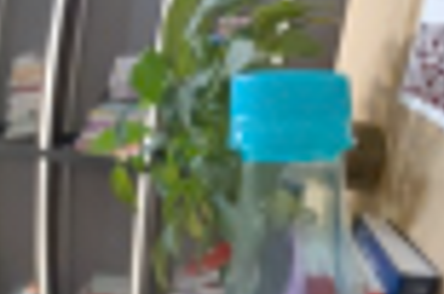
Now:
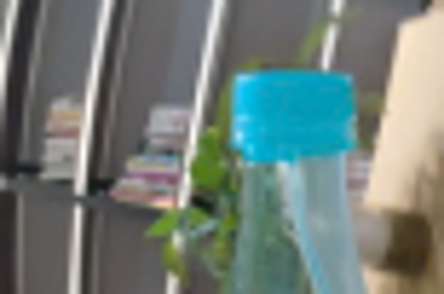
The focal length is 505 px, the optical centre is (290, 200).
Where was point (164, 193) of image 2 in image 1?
[129, 141]
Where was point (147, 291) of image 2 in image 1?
[114, 244]
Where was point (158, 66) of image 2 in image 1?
[120, 16]
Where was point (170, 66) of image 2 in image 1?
[131, 15]
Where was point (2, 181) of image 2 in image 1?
out of view
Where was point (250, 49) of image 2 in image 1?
out of view
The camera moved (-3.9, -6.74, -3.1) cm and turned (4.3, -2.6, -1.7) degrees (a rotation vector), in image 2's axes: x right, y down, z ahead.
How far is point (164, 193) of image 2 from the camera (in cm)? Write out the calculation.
Same point in image 1: (129, 141)
Lens distortion: too large to triangulate
Depth by eye ≈ 192.9 cm
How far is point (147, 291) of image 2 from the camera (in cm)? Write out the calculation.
Same point in image 1: (114, 244)
Lens distortion: too large to triangulate
Depth by eye ≈ 223.7 cm
